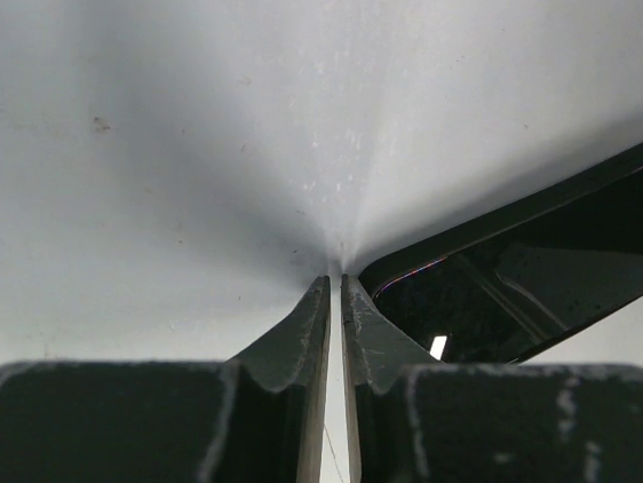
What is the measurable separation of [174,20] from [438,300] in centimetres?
11.7

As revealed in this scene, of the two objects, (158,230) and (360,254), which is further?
(360,254)

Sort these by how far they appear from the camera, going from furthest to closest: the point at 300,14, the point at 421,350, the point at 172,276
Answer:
the point at 172,276
the point at 300,14
the point at 421,350

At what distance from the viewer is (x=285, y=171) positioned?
127 mm

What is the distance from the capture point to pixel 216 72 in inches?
4.29

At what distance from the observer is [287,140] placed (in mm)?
123

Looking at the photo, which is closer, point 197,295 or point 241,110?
point 241,110

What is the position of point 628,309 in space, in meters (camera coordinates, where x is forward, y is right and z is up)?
(0.219, 0.155, -0.034)

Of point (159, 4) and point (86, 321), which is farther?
point (86, 321)

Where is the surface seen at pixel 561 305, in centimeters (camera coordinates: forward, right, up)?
(18.4, 10.0, -2.6)

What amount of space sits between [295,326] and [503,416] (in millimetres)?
73

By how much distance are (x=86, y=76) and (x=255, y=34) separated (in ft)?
0.130

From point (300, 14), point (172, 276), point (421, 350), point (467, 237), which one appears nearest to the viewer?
point (421, 350)

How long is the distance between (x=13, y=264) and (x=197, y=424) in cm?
10.7

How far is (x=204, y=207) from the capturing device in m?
0.124

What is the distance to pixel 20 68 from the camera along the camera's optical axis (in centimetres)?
9.6

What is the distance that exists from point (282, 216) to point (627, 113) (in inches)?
5.25

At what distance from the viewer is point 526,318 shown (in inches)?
7.09

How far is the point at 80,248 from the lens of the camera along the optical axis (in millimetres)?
118

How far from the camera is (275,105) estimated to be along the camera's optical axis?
11.7 centimetres

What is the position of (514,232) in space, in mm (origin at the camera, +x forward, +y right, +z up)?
(154, 67, 3)

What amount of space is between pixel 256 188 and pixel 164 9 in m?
0.049

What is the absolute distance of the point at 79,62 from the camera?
0.099 m
